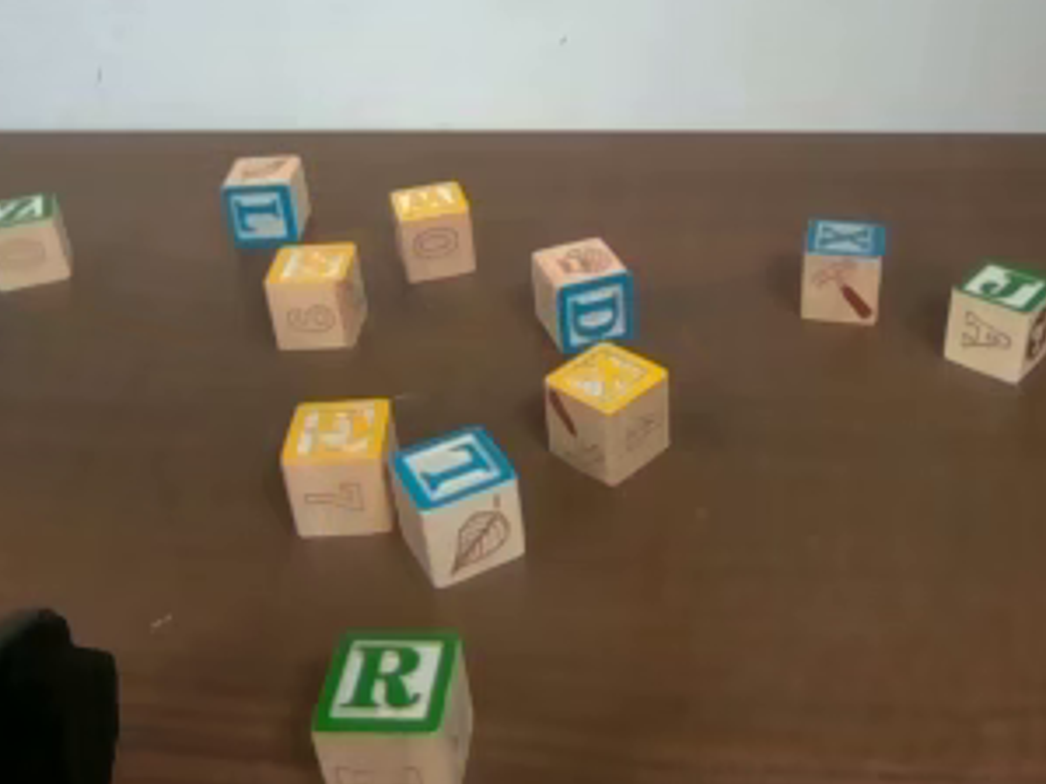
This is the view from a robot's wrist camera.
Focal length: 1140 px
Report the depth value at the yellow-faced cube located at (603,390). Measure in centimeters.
36.9 centimeters
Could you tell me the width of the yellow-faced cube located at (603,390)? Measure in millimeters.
40 millimeters
